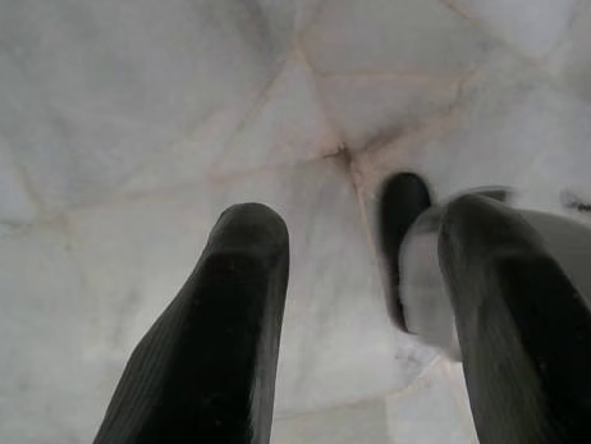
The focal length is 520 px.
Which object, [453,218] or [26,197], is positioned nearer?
[453,218]

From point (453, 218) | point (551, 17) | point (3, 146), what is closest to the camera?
point (453, 218)

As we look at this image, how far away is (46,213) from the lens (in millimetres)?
664

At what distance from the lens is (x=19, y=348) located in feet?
2.286

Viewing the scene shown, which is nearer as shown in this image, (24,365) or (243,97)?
(243,97)

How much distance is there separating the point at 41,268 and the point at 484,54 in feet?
1.994

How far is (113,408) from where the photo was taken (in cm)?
6.7

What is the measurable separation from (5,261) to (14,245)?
2.5cm

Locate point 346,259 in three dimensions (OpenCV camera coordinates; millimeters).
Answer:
(63, 46, 642)

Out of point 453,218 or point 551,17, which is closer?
point 453,218

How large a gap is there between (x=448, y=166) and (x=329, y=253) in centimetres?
18.0

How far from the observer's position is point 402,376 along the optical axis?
0.659 m

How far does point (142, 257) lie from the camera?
663mm

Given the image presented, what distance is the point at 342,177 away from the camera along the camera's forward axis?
627 mm

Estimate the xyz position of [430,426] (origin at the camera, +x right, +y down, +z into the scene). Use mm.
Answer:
(175, 265, 666)

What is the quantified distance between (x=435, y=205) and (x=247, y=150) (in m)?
0.237

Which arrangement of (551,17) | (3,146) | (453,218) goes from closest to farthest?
(453,218) → (551,17) → (3,146)

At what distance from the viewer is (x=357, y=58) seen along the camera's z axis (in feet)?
1.982

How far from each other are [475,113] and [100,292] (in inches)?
20.33

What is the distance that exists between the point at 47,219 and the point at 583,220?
66.5cm

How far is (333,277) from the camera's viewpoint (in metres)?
0.647

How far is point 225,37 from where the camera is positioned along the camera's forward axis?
2.007ft

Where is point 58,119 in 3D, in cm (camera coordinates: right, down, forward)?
(-28.9, -12.5, 64.4)
